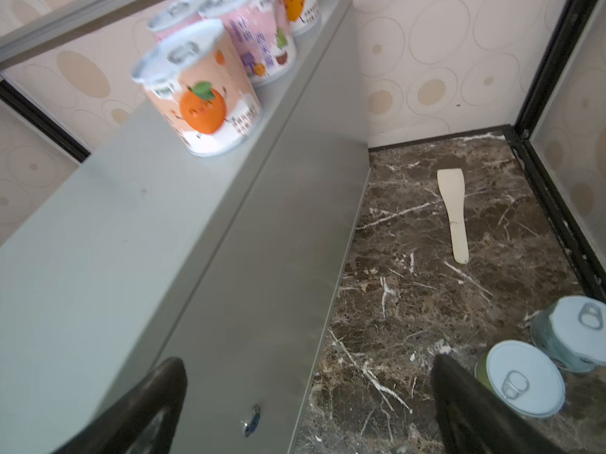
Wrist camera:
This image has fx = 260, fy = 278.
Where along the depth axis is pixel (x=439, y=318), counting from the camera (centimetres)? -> roughly 41.3 centimetres
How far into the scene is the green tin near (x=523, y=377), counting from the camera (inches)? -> roughly 11.8 inches
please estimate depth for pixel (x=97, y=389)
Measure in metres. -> roughly 0.129 metres
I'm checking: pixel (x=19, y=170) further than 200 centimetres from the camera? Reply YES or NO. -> NO
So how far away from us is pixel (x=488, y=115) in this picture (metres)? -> roughly 0.592 metres
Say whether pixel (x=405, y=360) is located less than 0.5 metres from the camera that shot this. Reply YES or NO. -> YES
